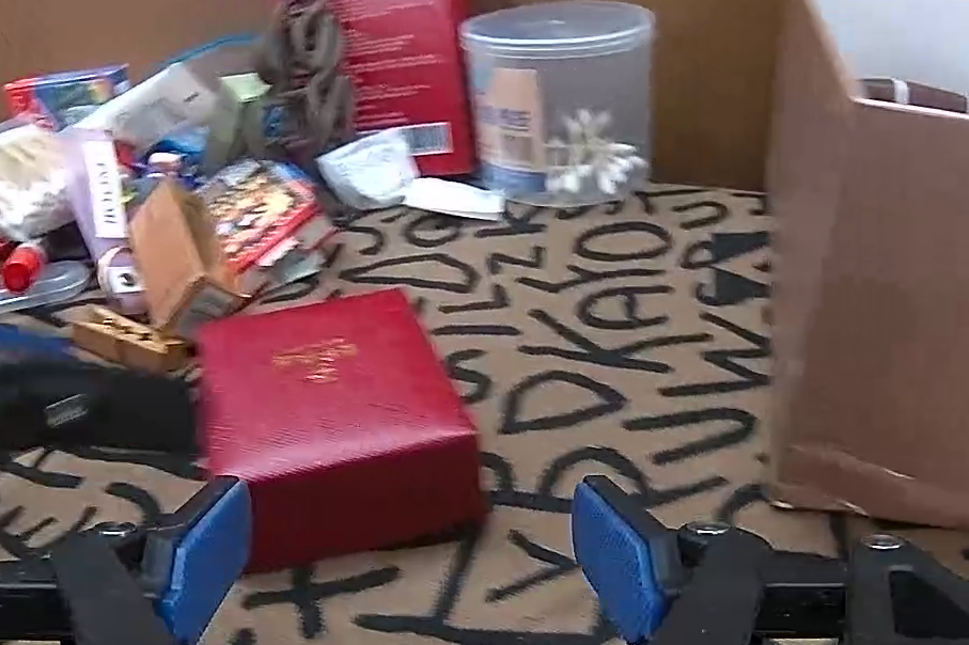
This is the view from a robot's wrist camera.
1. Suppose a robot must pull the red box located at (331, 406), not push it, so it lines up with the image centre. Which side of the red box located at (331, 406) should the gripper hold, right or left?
right
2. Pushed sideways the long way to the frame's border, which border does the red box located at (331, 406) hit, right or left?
right
